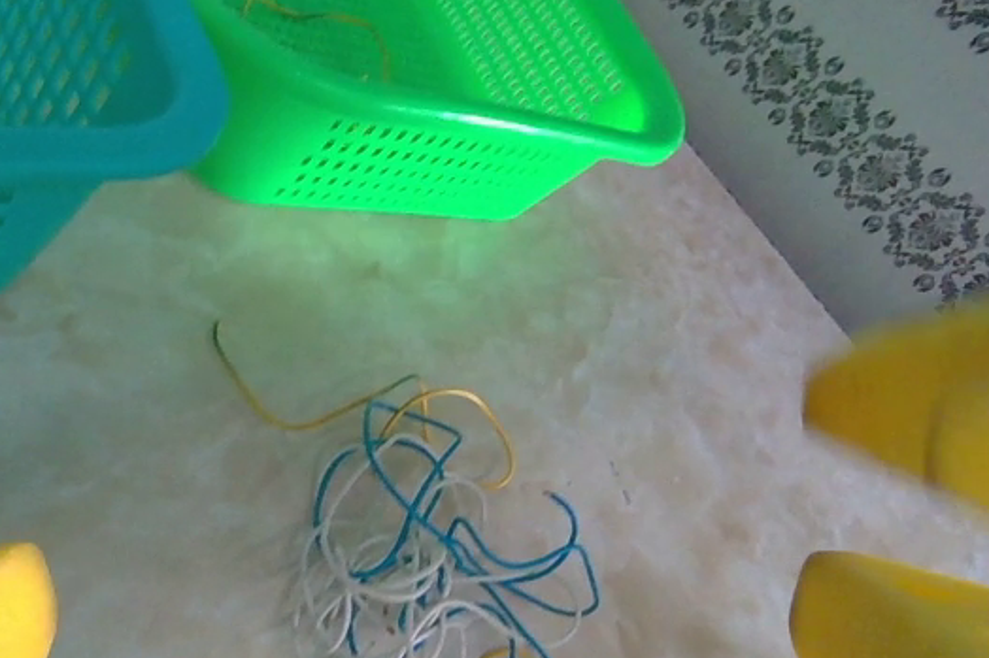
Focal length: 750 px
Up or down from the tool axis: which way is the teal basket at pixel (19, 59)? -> Up
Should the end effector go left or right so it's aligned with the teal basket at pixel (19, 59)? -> Left
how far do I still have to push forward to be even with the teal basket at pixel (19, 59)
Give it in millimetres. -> Approx. 183mm
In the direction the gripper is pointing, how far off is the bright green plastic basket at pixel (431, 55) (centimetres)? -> Approx. 41.5cm
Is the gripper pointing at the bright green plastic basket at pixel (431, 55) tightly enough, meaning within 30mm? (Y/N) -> Y
